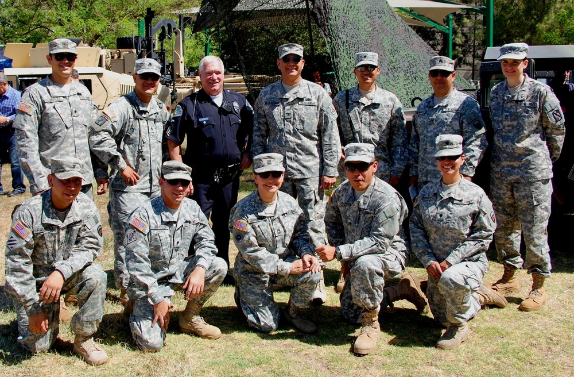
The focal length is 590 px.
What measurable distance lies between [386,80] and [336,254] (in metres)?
3.72

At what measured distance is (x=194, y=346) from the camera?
12.0 ft

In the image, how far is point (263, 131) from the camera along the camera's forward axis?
455 cm

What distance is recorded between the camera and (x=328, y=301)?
4.48m

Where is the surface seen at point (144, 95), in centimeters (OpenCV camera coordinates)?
(-103, -68, 429)

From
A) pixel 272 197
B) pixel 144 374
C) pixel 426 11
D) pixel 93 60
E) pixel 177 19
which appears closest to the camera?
pixel 144 374

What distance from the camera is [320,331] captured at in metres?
3.91

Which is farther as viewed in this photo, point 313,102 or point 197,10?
point 197,10

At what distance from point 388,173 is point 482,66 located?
5.40 feet

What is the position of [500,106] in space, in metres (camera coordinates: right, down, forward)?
(1.59, -0.62, 4.40)

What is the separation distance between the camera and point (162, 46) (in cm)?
1404

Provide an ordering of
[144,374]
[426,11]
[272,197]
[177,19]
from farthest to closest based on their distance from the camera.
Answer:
[177,19] → [426,11] → [272,197] → [144,374]

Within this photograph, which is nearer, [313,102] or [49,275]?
[49,275]

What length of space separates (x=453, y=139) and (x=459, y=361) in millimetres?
1375

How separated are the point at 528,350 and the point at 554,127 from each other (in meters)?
1.64

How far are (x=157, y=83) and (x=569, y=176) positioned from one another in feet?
11.6

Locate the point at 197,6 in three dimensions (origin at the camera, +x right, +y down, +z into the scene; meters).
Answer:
(-3.38, -6.90, 22.31)

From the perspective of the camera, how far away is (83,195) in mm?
3615

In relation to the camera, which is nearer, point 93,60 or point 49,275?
point 49,275

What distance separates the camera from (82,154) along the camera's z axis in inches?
170

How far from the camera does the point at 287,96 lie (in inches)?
173

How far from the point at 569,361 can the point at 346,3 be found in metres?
5.12

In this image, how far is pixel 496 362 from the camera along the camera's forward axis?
3.43m
